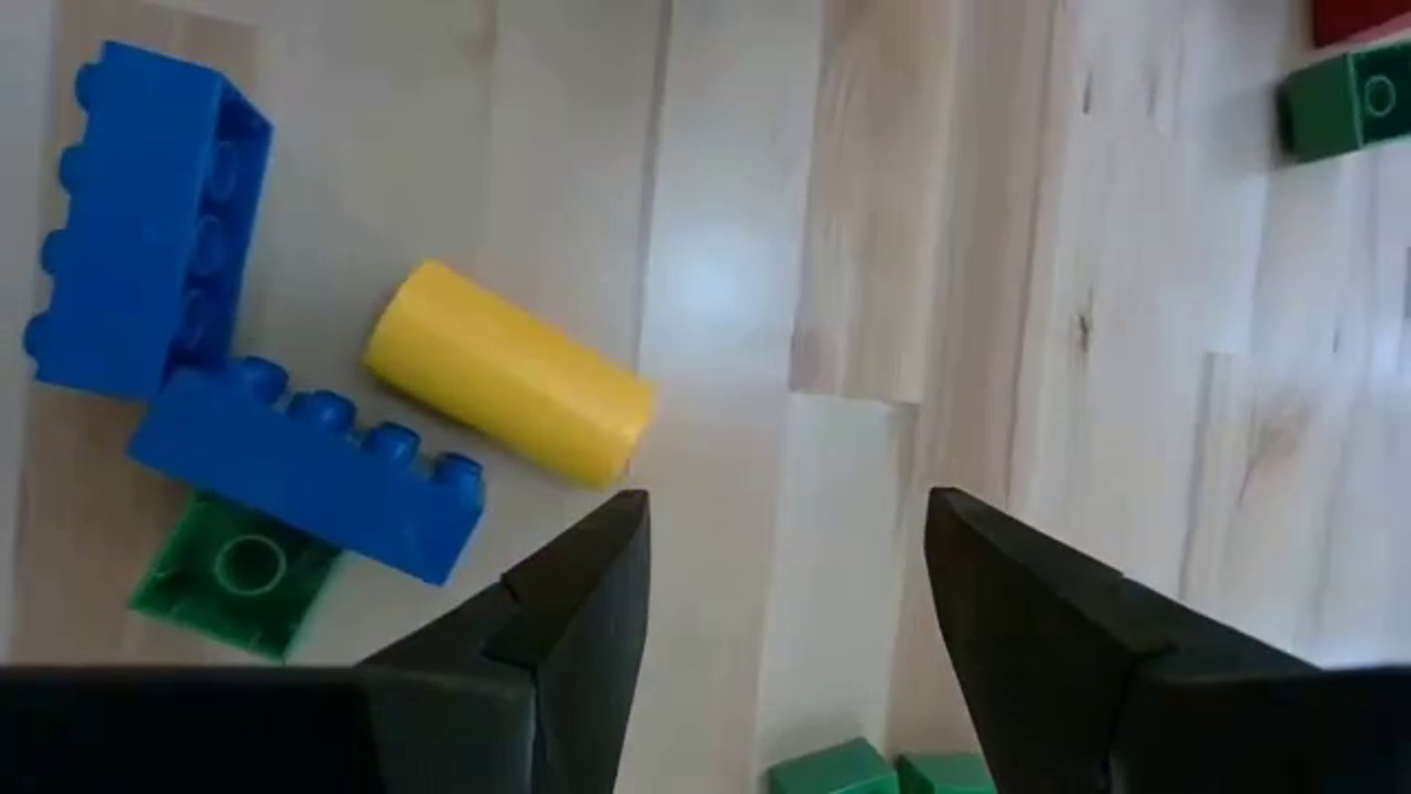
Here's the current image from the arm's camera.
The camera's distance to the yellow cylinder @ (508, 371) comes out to 157 millimeters.
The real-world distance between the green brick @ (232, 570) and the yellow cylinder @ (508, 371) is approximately 70 millimeters.
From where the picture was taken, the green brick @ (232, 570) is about 148 millimeters away.
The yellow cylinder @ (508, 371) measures 29 millimeters across.
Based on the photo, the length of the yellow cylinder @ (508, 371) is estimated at 61 millimeters.
